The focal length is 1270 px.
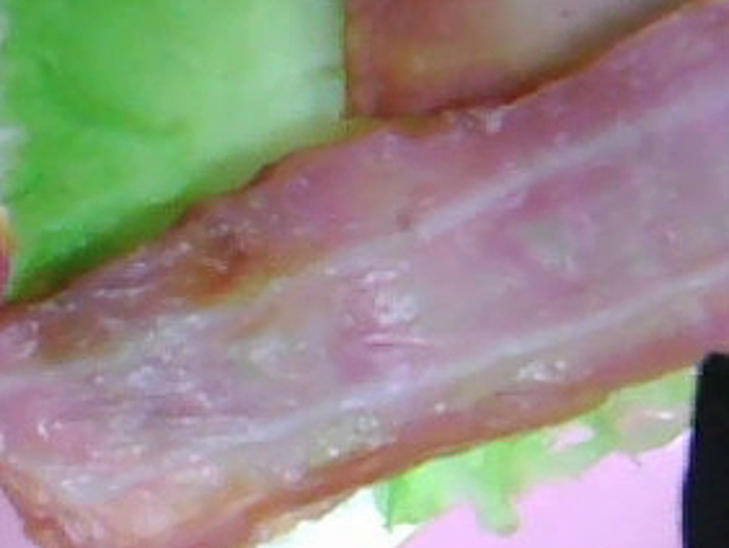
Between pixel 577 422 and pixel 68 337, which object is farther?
pixel 577 422

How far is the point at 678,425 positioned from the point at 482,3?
65 millimetres

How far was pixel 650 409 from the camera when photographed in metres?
0.179

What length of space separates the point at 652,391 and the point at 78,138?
0.275 feet

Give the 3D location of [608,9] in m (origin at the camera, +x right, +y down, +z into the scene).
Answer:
(0.030, -0.033, 0.158)

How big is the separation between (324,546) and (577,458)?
0.118ft

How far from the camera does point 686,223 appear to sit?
0.169 metres

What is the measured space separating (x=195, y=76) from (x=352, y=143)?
2.1cm

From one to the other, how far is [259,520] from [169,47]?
0.061 m

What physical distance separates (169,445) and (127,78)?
1.82 inches

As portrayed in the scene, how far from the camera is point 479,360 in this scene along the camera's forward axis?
16.7 centimetres

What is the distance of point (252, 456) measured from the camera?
16.3 centimetres

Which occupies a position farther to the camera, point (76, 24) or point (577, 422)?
point (577, 422)

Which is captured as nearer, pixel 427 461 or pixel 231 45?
pixel 231 45

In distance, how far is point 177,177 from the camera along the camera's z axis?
0.151 meters

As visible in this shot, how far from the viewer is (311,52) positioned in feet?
0.492

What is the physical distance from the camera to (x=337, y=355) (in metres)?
0.161

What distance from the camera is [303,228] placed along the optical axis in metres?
0.155

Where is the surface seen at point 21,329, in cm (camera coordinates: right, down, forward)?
(-4.1, 0.7, 15.3)

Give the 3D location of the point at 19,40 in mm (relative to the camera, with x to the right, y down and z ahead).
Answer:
(-40, -27, 142)

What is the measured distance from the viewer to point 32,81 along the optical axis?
5.68 inches
